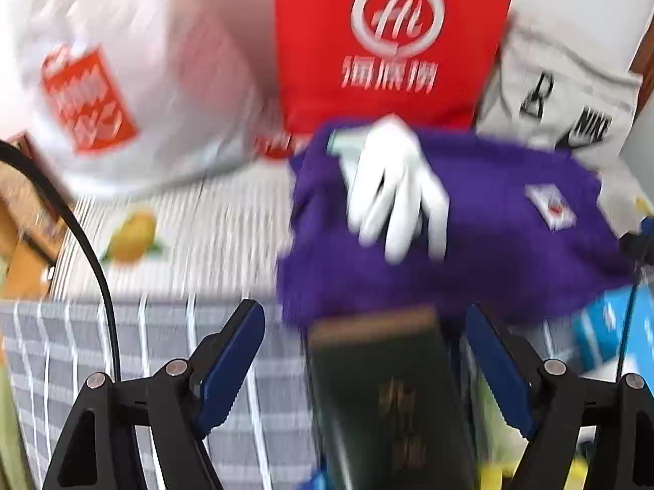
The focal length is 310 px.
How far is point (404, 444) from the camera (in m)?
0.128
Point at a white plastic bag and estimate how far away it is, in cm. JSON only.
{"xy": [550, 96], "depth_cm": 31.3}
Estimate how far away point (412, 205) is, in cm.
24.4
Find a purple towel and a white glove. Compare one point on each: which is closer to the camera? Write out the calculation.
Purple towel: at (506, 262), depth ≈ 27.0 cm
White glove: at (394, 176), depth ≈ 24.3 cm
Compare the depths: 24.3 < 27.0
Answer: white glove
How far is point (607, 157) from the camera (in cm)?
39.2
